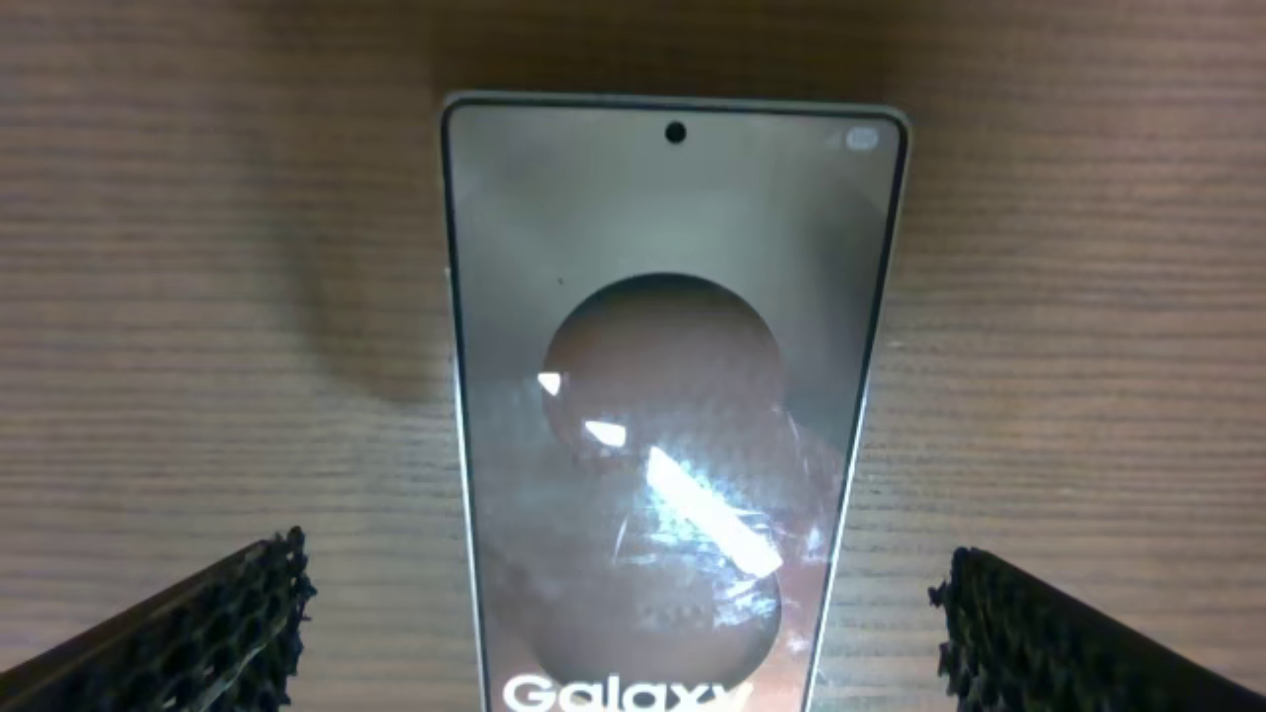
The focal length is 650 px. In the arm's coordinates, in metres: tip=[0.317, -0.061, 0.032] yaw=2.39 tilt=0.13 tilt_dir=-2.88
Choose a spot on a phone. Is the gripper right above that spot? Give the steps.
Phone: pixel (675, 224)
Where the gripper would land: (621, 469)
Gap right in the picture: about 0.009 m
Gap up in the picture: about 0.048 m
Picture right, in the arm's axes = (cos(yaw), sin(yaw)) = (cos(2.39), sin(2.39)) = (-0.731, 0.683)
Picture up, in the arm's axes = (-sin(yaw), cos(yaw)) = (-0.683, -0.731)
Move = gap right * picture right + gap up * picture up = 0.009 * (-0.731, 0.683) + 0.048 * (-0.683, -0.731) = (-0.039, -0.029) m
New position = tip + move = (0.317, -0.061) + (-0.039, -0.029) = (0.278, -0.090) m
Distance to move = sqrt((-0.039)^2 + (-0.029)^2) = 0.049 m
Lined up (within 0.02 m)? 0.049 >= 0.02, so no
